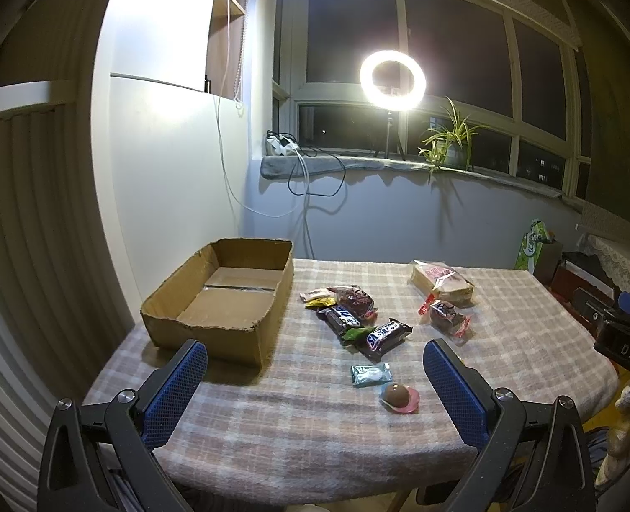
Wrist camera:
> is the camera less than 560 millimetres away from the spot at pixel (x=502, y=145)
No
> is the camera less than 100 millimetres away from the spot at pixel (x=129, y=187)
No
> is the camera less than 500 millimetres away from the spot at pixel (x=525, y=336)
Yes
> is the camera less than 200 millimetres away from the spot at pixel (x=316, y=360)
No
> is the camera less than 90 millimetres away from the spot at pixel (x=222, y=425)
No
> is the camera less than 500 millimetres away from the spot at pixel (x=465, y=129)
No
> How far from the camera would you say the spot at pixel (x=331, y=144) is? No need to be exact. Don't use digits.
One thousand five hundred twenty-eight millimetres
> Measure the straight-line distance from the spot at pixel (x=502, y=145) to the spot at pixel (x=465, y=129). No need to be exact. Don't use digits.
Nine hundred eighty-one millimetres
